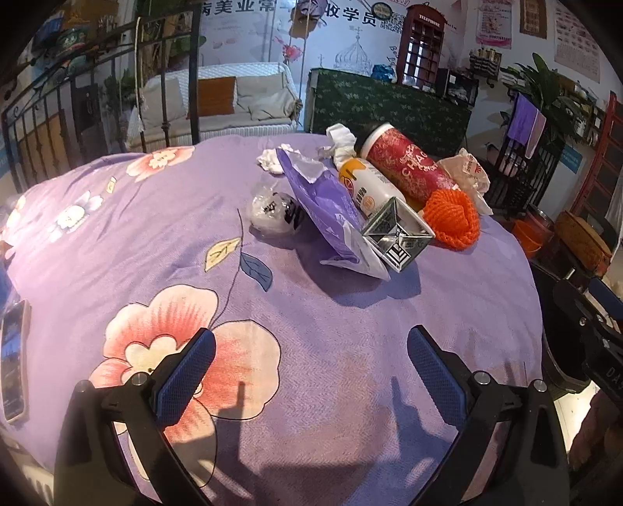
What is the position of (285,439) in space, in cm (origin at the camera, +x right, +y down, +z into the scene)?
(-1.6, 10.6, 11.4)

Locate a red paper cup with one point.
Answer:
(405, 164)

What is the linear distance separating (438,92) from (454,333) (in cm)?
319.3

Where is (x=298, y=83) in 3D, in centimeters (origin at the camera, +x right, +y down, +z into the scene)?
(-16.0, -194.1, 205.9)

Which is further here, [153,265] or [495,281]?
[495,281]

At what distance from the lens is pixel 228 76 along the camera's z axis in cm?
133.3

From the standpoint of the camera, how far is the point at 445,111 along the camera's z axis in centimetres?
208.2

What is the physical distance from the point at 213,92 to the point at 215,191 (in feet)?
5.613

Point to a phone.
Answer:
[14, 350]

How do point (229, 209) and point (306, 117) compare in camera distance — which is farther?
point (306, 117)

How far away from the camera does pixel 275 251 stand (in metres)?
0.230

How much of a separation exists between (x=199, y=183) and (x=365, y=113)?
7.622ft

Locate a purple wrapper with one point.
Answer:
[323, 210]

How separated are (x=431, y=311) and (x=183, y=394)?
0.210 metres

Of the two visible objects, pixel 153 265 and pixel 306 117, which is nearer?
pixel 153 265

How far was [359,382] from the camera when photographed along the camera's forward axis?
152mm

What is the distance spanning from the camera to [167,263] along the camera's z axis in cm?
19.7

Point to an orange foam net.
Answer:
(454, 218)

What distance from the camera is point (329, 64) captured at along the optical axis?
193.8cm

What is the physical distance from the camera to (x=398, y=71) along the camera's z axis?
6.522ft

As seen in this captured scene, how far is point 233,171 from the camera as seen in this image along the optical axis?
13.64 inches

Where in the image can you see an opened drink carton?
(397, 238)

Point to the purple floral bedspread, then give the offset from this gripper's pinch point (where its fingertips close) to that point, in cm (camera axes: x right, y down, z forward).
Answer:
[351,350], offset (2.9, 3.2, 4.1)
